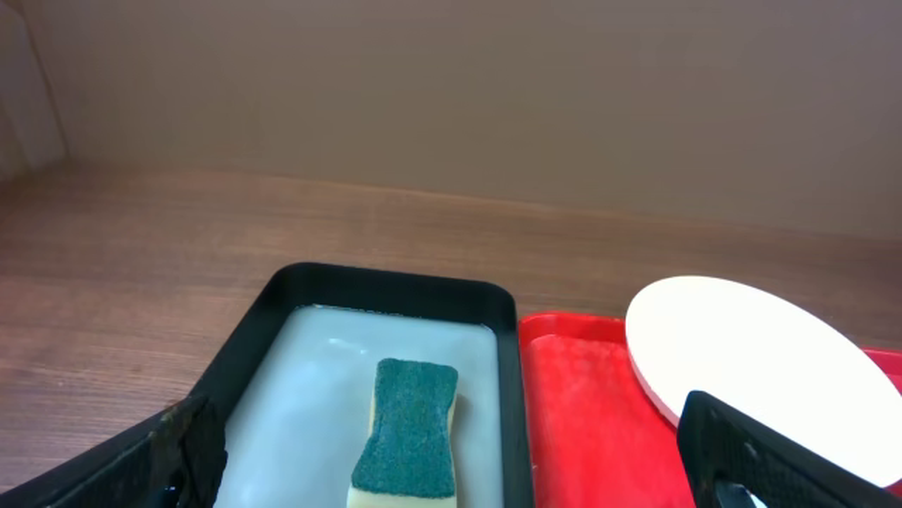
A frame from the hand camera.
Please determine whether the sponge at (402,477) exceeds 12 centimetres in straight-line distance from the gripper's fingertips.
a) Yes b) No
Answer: a
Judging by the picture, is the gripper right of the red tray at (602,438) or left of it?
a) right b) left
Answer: b
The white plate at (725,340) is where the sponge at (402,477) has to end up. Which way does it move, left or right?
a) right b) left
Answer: a
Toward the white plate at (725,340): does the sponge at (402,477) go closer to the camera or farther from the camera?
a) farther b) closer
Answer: a
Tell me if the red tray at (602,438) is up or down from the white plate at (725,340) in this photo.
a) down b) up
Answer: a
